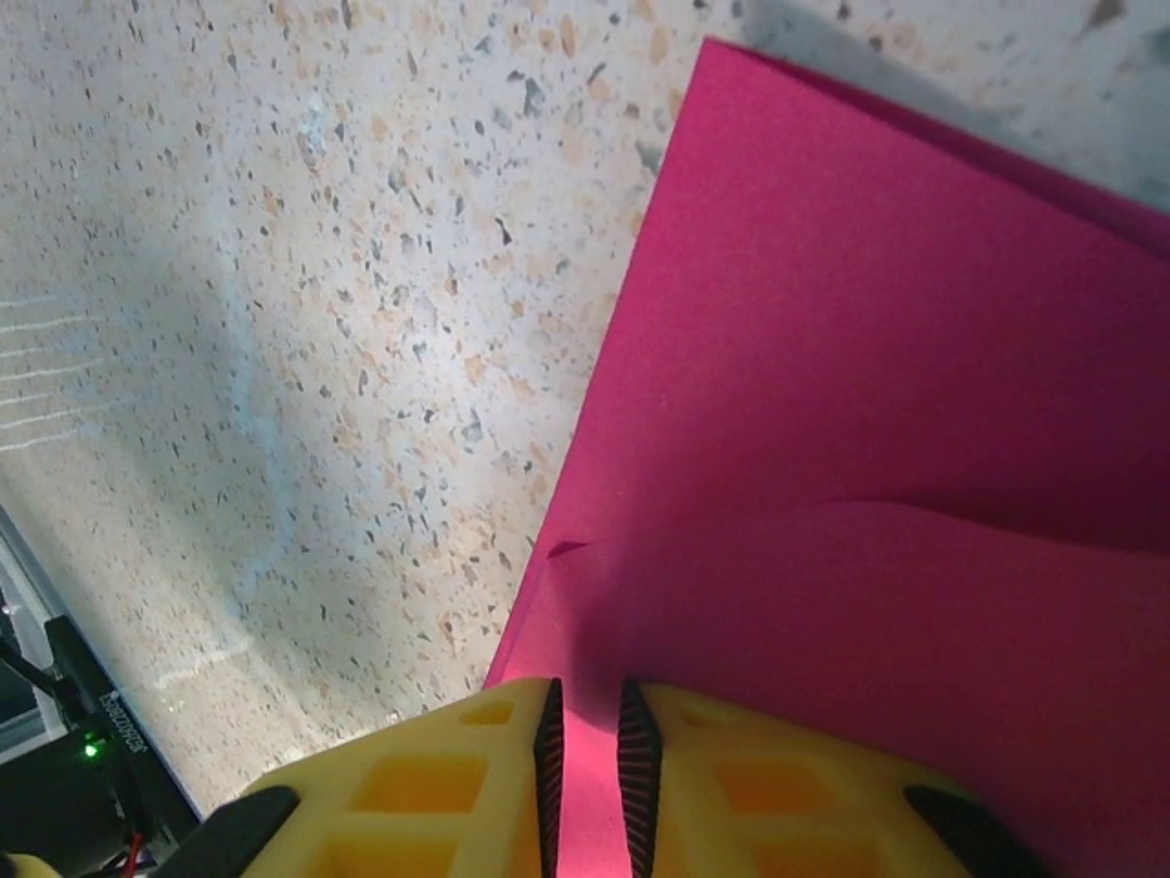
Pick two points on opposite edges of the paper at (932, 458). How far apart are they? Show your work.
Real size: about 5.2 cm
Edge pixels: (841, 733), (1031, 165)
Apparent size = sqrt((1031 - 841)^2 + (733 - 165)^2) = 599 px
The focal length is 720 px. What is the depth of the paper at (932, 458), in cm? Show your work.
Depth = focal length * real size / apparent size = 720 * 5.2 / 599 = 6.3 cm
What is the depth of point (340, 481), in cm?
13.1
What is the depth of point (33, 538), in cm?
40.8
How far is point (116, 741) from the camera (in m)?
0.336
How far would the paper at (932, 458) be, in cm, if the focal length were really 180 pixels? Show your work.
Depth = focal length * real size / apparent size = 180 * 5.2 / 599 = 1.6 cm
